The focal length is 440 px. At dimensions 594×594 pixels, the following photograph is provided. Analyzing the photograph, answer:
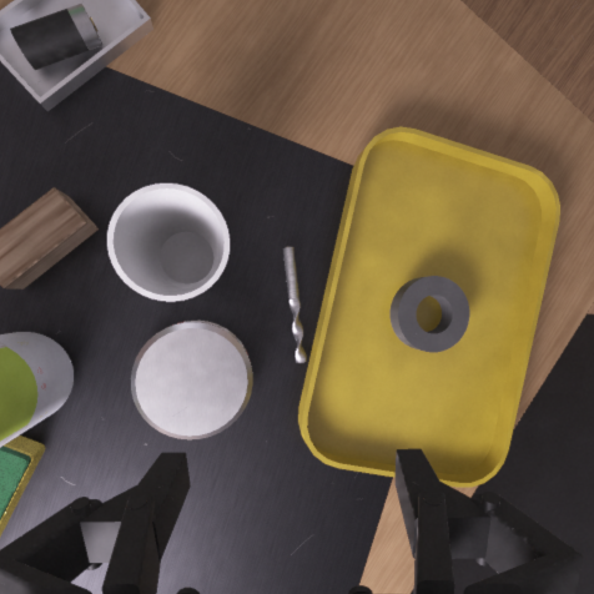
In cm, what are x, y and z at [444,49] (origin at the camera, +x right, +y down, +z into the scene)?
(12.7, -21.1, 38.0)

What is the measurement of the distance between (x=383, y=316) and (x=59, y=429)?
0.874 feet

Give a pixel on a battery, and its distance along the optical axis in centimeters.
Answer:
(56, 36), 31.1 centimeters

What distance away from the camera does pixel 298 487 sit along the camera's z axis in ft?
1.182

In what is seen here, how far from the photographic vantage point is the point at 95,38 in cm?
32.0

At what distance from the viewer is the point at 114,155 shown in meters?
0.342

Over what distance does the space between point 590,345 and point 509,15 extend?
35.73 inches

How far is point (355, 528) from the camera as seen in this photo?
36.7 centimetres

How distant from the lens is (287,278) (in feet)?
1.158

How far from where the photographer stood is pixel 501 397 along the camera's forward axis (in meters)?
0.383

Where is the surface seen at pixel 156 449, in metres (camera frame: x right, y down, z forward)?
(-0.109, 0.120, 0.345)

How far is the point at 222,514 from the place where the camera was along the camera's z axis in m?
0.352

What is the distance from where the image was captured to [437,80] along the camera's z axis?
379 mm

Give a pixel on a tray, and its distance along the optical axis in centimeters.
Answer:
(399, 242), 37.0 centimeters

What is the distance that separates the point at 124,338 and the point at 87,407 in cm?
5.8

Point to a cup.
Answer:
[169,242]

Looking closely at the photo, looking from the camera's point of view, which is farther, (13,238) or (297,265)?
(297,265)

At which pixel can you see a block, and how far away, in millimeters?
(34, 240), 305 millimeters

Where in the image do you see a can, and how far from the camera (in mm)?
(192,379), 315 mm

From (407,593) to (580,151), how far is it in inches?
16.80
